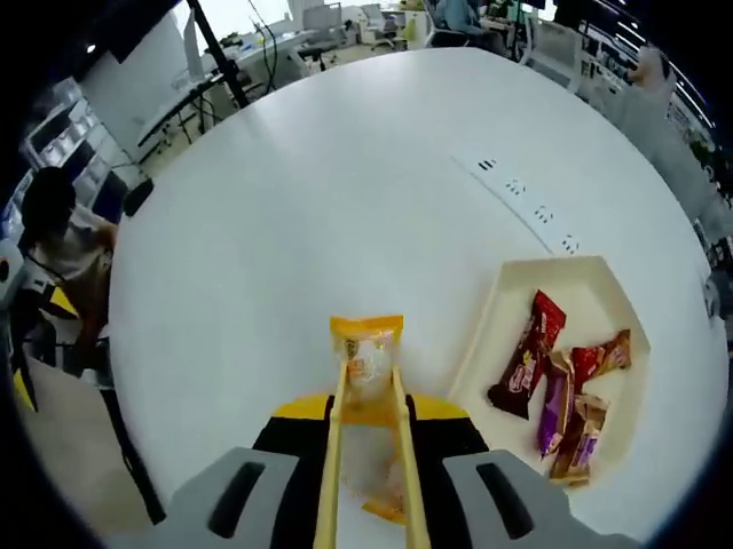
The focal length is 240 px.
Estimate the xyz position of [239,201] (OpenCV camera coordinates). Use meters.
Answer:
(-0.159, -0.097, 0.251)

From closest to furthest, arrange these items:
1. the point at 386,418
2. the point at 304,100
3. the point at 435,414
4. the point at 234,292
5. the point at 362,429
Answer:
the point at 435,414 → the point at 386,418 → the point at 362,429 → the point at 234,292 → the point at 304,100

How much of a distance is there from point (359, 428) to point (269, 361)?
0.088 meters

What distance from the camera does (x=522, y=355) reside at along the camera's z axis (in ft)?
0.452

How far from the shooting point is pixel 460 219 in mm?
205

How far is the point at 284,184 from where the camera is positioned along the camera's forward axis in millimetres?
249

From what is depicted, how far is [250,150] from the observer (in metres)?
0.295

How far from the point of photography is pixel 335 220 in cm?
21.9

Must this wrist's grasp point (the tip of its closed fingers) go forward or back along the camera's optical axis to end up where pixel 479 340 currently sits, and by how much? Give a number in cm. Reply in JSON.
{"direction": "forward", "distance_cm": 2.8}

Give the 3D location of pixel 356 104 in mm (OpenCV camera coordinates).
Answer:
(-22, -281, 307)

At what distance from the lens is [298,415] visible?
3.06 inches

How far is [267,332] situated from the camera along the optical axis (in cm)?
18.7

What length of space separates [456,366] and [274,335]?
0.144 meters

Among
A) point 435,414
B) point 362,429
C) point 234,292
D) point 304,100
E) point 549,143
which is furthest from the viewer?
point 304,100

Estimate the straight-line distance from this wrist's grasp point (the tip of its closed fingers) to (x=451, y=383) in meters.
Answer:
0.057

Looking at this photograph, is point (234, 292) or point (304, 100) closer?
point (234, 292)

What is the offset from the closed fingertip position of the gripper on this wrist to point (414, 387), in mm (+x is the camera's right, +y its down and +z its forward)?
(19, 19, 31)

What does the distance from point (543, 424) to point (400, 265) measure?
0.172 m

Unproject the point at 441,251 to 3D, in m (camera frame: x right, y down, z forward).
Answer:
(0.059, -0.026, 0.195)

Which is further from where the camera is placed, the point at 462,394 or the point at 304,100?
the point at 304,100

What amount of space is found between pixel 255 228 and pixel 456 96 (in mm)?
372

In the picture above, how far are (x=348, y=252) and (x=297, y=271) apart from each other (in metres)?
0.048

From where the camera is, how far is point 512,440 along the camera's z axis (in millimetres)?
126

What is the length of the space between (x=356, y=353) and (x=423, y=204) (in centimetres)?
15.1

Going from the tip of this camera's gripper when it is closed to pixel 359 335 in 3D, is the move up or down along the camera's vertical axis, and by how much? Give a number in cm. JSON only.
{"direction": "up", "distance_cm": 2.4}

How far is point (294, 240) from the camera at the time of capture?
0.711ft

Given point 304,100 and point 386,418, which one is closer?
point 386,418
